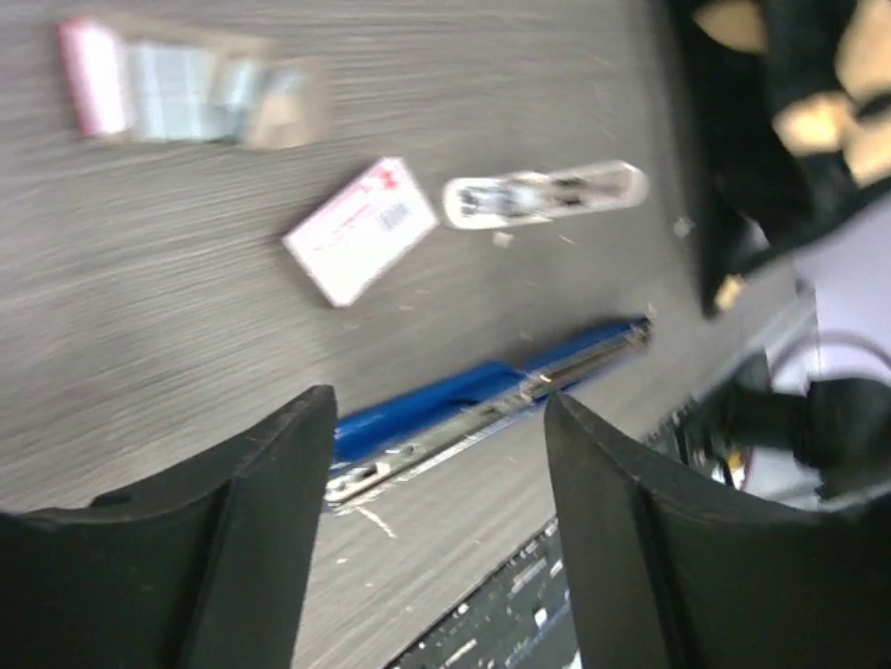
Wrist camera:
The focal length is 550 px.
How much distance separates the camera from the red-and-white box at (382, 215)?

Roughly 25.0cm.

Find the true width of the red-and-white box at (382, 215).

Roughly 3.9cm.

